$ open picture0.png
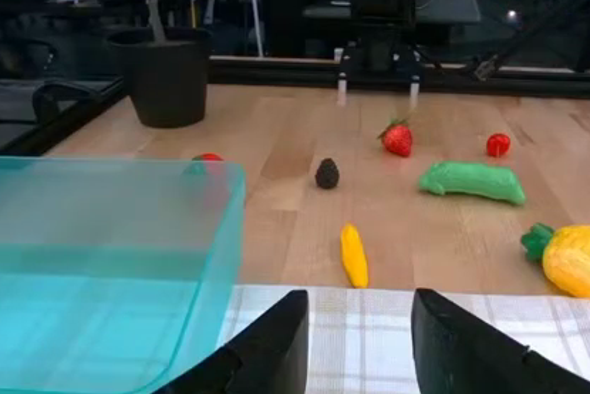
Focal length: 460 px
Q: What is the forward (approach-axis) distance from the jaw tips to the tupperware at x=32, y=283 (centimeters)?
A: Approx. 18.2 centimetres.
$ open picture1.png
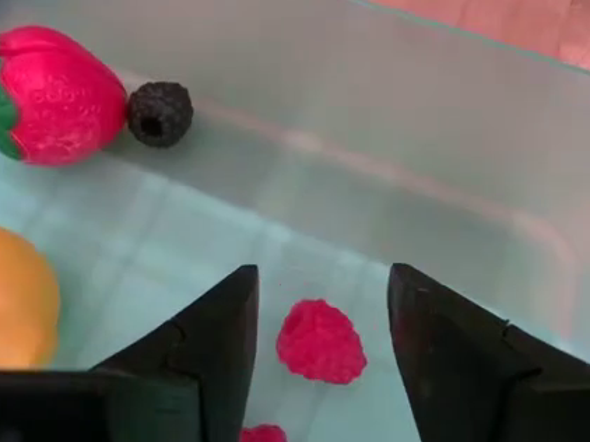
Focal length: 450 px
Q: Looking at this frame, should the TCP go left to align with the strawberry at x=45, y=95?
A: Yes.
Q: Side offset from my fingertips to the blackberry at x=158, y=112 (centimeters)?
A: Left by 5.5 centimetres.
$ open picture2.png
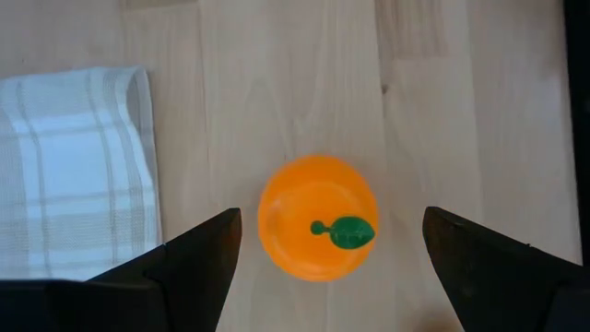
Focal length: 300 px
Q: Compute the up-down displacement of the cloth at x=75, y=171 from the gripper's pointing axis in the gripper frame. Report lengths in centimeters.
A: Up by 0.2 centimetres.
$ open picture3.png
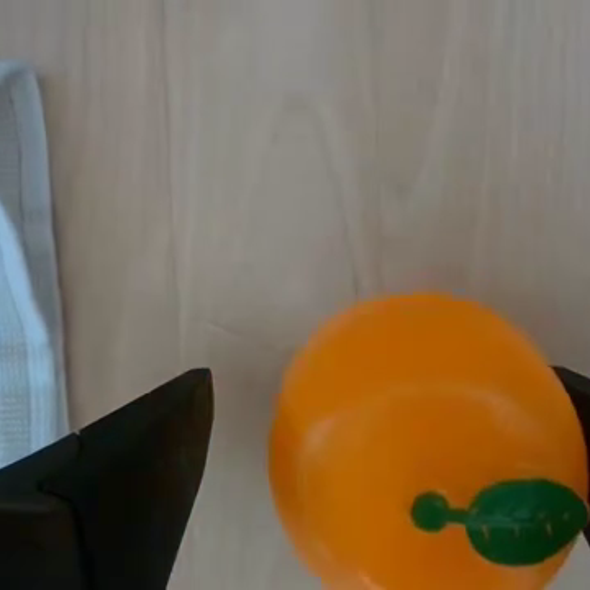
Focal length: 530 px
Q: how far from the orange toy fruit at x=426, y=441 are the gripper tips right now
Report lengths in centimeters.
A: Approx. 4.4 centimetres.
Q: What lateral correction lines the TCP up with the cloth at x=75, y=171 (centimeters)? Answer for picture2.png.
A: Left by 12.6 centimetres.
